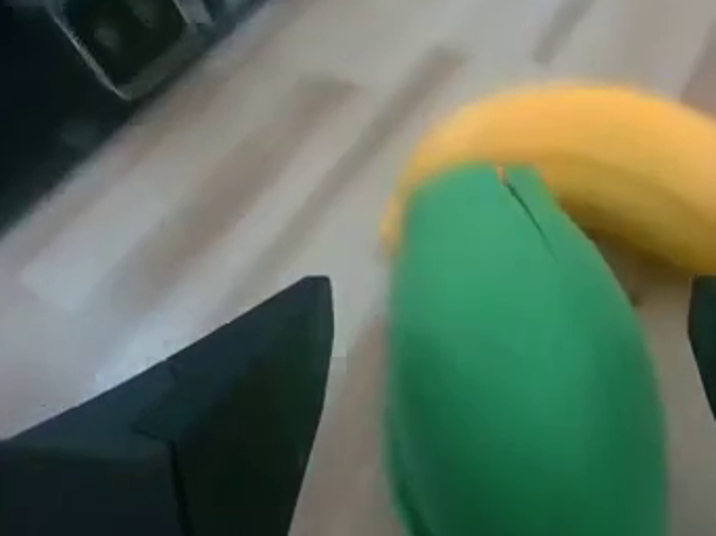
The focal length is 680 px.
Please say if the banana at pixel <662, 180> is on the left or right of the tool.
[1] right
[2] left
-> [1]
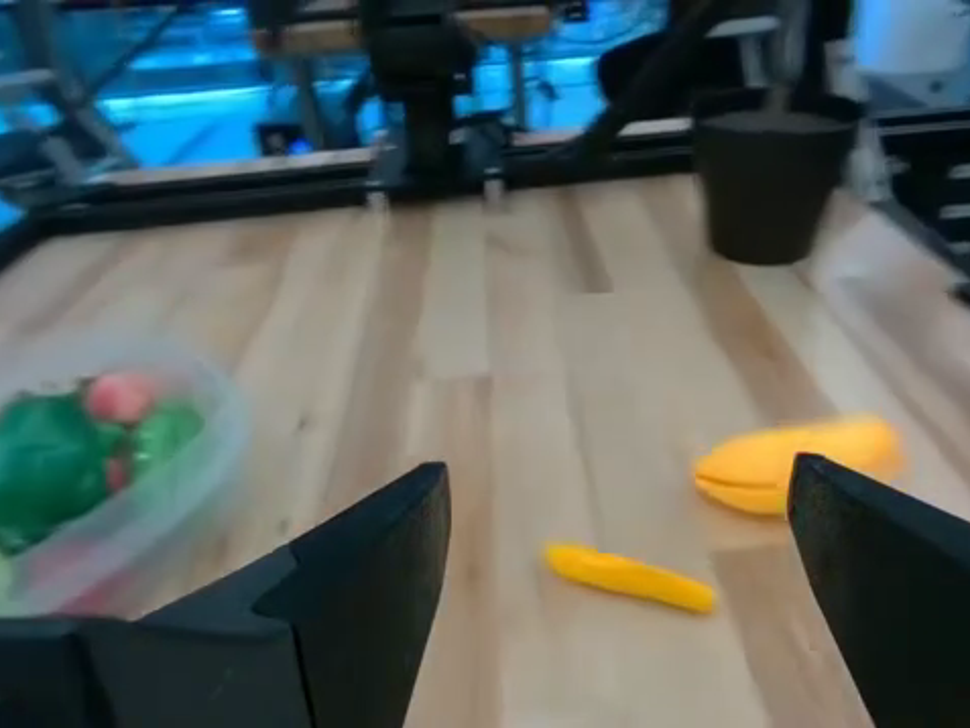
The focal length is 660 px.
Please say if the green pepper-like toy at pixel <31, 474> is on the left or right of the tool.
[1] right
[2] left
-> [2]
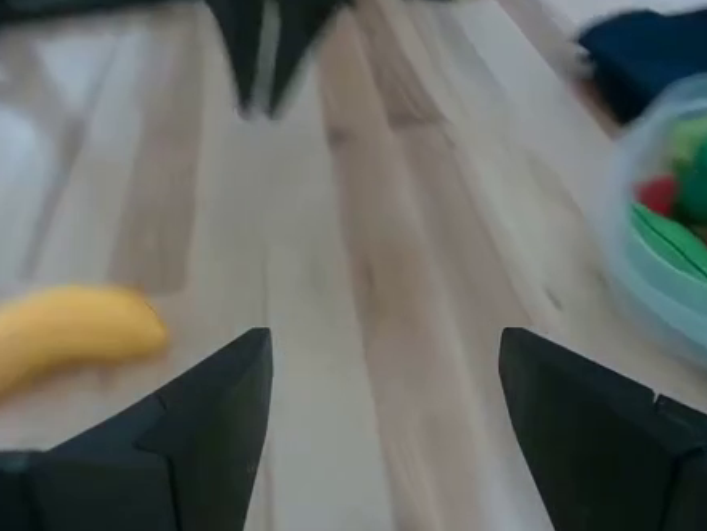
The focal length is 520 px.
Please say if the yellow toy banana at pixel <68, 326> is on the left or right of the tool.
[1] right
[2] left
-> [2]
